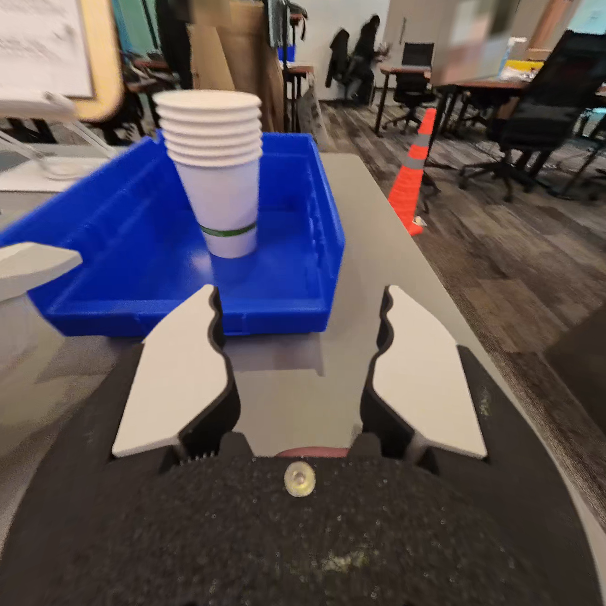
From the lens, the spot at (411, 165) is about 1.514 m away.
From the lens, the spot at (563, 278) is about 1.496 m away.
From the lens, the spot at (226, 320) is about 0.191 m away.
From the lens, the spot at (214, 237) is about 0.291 m away.
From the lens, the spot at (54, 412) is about 0.180 m away.
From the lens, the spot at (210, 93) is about 0.236 m away.
